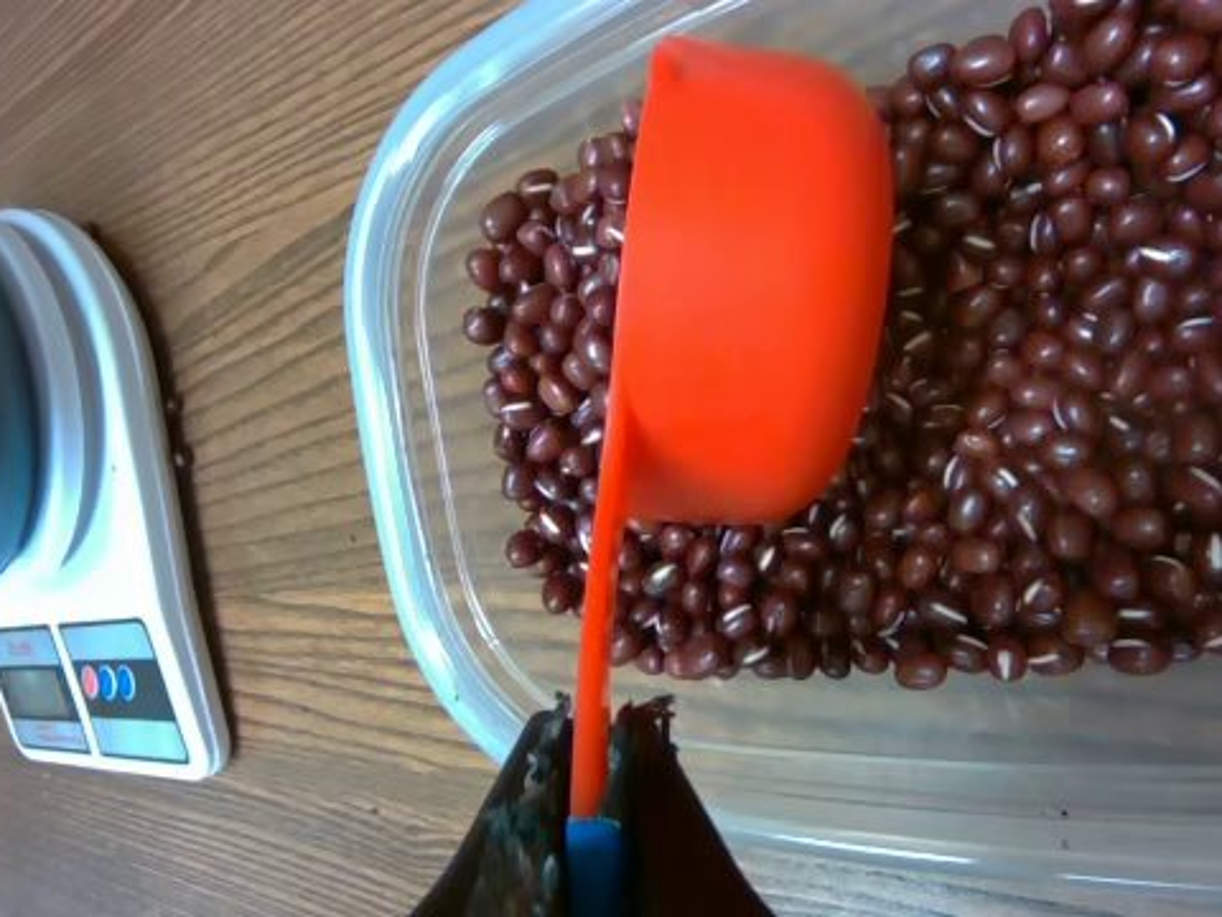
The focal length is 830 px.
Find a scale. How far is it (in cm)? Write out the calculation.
Location: (87, 622)
Opposite edges: (7, 211), (119, 770)
Size in the image = √((119 − 7)² + (770 − 211)²) = 570 px
Physical size ≈ 21.4 cm
Distance = focal length × physical size ÷ size in the image = 830 × 21.4 ÷ 570 = 31.2 cm
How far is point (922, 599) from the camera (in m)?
0.12
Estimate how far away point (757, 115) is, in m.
0.09
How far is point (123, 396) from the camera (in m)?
0.28
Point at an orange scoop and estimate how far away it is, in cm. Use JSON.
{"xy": [759, 207], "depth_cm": 8.6}
